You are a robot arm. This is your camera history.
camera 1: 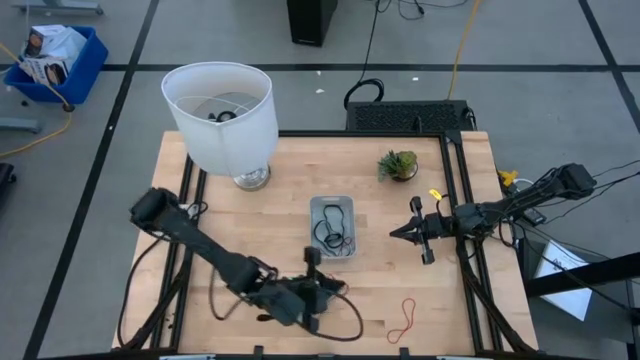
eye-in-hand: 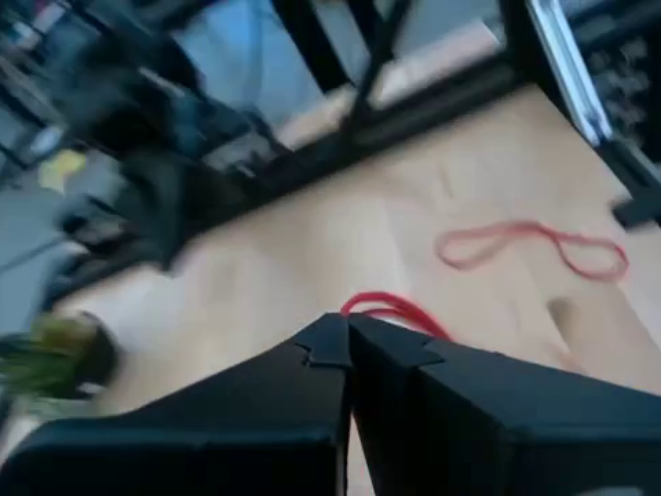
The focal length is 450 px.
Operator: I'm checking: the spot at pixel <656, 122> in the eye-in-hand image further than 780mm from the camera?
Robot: No
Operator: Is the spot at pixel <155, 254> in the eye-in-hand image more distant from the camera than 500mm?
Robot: No
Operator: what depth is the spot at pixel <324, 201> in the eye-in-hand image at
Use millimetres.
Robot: The camera is 516mm from the spot at pixel <324, 201> in the eye-in-hand image.
